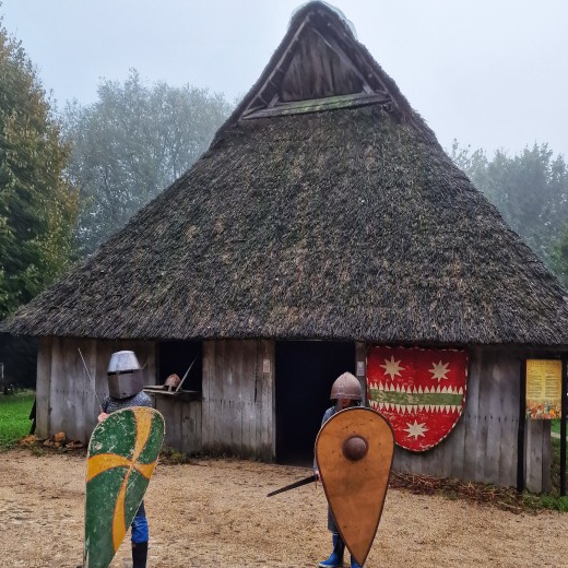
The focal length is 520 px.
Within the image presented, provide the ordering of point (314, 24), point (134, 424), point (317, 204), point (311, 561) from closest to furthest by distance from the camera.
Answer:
1. point (134, 424)
2. point (311, 561)
3. point (317, 204)
4. point (314, 24)

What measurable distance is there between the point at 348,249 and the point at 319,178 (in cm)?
209

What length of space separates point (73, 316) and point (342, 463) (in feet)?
21.1

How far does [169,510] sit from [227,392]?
9.17ft

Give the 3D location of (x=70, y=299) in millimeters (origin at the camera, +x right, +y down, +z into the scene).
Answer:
(-3833, 284, 9254)

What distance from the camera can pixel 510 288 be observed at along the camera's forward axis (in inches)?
285

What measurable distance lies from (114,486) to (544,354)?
593cm

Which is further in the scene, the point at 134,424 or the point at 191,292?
the point at 191,292

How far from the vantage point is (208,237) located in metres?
9.60

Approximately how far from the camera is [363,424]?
398 cm

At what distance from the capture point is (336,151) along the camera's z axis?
1026 centimetres

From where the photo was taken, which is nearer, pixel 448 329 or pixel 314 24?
pixel 448 329

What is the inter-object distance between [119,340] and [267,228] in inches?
129

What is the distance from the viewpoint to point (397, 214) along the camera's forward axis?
864cm

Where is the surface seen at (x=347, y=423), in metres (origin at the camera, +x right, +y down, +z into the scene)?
(0.49, 1.07, 3.98)

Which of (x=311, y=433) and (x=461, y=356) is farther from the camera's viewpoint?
(x=311, y=433)

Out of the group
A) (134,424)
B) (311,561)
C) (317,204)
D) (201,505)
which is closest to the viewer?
(134,424)

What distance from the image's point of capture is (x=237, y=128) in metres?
11.9

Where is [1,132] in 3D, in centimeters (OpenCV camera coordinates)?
(-918, -492, 1679)

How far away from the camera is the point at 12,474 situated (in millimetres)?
7514

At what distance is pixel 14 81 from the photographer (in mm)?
17776

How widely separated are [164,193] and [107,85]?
30.0 metres

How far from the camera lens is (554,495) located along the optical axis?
7.03 meters
